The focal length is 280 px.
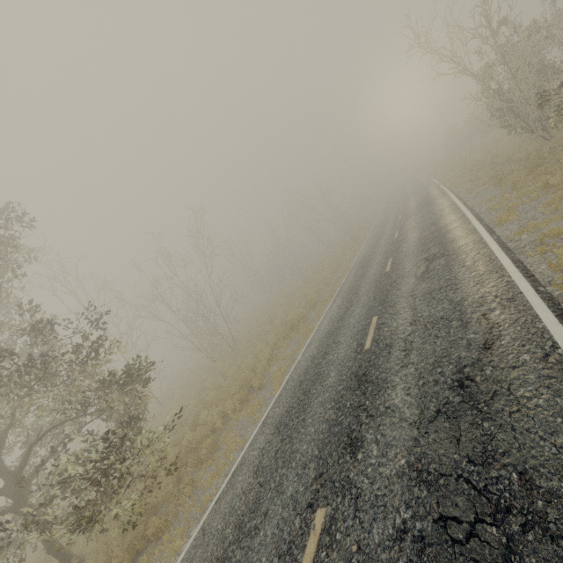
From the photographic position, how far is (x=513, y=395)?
3.79m

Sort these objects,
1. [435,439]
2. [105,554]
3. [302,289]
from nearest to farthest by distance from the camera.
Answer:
[435,439]
[105,554]
[302,289]

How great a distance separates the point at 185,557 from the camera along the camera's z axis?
5.57m

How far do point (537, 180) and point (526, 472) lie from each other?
1150cm

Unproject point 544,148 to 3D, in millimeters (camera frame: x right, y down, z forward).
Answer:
(11296, -5733, 12109)

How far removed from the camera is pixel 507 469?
3107 mm

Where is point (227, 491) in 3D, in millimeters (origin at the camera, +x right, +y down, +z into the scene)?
(-1249, 4845, 6500)

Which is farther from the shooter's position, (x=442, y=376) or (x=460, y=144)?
(x=460, y=144)

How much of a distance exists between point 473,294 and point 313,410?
4612 millimetres

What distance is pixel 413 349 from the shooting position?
6.11m

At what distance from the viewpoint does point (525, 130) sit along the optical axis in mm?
15281

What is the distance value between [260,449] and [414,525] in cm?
455

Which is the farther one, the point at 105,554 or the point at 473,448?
the point at 105,554

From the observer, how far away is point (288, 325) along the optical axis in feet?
52.2

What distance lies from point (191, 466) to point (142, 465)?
2469mm

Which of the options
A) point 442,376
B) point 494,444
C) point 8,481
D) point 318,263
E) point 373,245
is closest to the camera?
point 494,444

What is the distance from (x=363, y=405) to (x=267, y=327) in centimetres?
1562

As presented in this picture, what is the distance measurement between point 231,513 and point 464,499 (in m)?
4.53

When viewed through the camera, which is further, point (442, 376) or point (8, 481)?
point (8, 481)

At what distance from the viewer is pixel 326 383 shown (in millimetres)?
7438

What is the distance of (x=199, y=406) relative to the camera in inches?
594

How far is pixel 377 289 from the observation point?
11141 mm

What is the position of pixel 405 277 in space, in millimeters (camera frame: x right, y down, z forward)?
(4512, -143, 10203)
